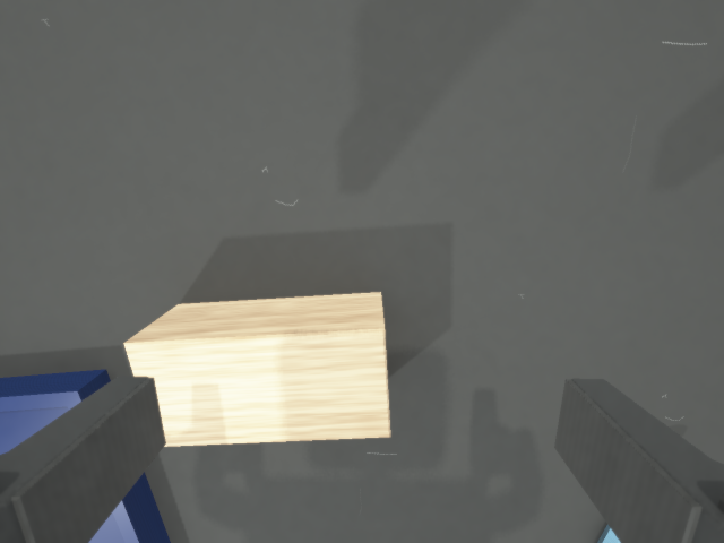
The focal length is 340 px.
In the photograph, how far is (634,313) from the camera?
134mm

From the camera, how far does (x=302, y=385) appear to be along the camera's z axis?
10.8cm

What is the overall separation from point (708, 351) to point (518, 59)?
0.460 ft

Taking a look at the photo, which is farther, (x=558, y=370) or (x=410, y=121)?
(x=558, y=370)

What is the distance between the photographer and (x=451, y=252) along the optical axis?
12.9cm

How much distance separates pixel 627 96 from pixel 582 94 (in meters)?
0.015

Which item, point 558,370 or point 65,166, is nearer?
point 65,166

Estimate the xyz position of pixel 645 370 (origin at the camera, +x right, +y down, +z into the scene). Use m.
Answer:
(0.119, 0.042, 0.142)

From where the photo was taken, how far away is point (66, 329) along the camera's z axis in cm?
14.2

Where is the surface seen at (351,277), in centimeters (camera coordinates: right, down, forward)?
(-0.4, 0.2, 13.2)

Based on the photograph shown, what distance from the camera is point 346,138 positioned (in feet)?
0.385

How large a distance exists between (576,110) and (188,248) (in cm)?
14.8

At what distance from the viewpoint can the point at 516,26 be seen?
0.107 metres

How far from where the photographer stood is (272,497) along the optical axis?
167 mm

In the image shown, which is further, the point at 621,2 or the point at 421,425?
the point at 421,425

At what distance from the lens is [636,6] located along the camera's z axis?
10.5cm

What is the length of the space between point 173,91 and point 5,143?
66 millimetres
